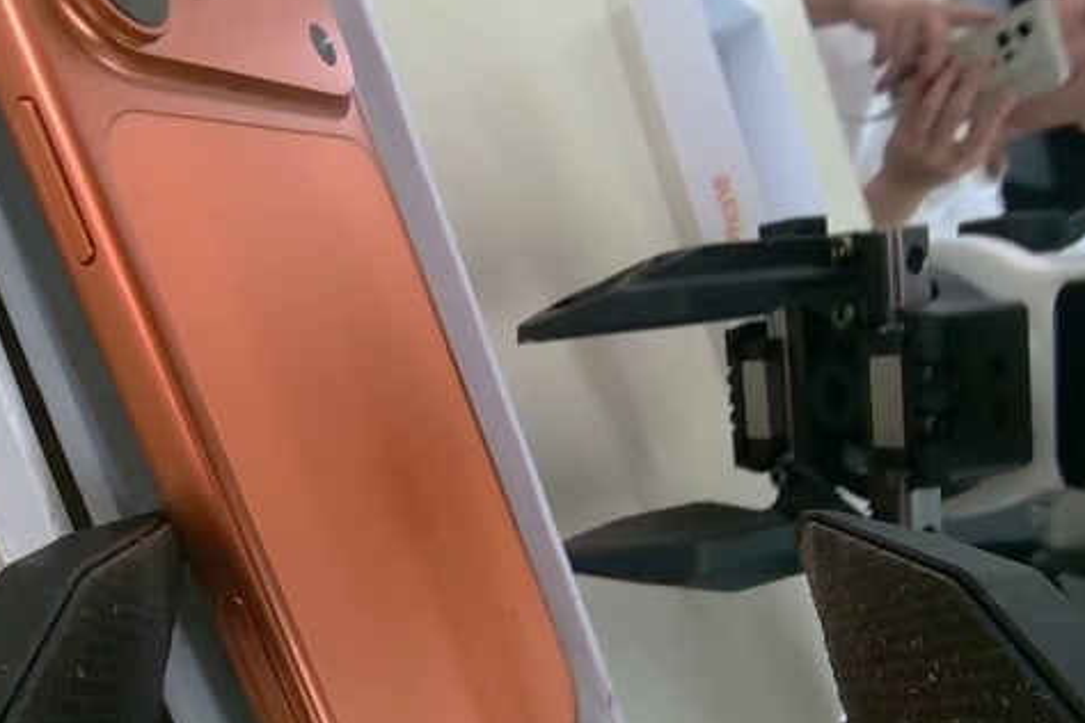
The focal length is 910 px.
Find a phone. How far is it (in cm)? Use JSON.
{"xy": [1022, 46], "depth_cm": 73.2}
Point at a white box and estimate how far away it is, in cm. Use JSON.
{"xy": [708, 51], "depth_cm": 36.0}
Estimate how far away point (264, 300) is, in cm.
11.5
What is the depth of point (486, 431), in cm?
16.9
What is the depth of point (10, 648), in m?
0.067
